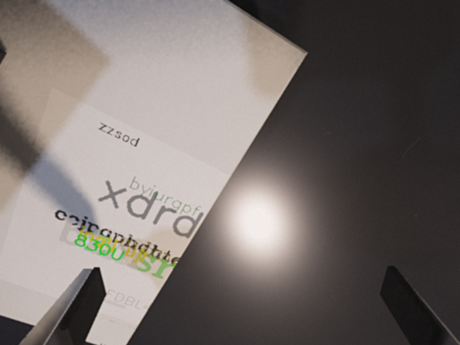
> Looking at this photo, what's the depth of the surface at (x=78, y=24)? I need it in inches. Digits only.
3.5
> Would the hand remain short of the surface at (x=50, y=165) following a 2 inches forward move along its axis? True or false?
false
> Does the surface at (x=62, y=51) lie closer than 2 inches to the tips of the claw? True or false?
false
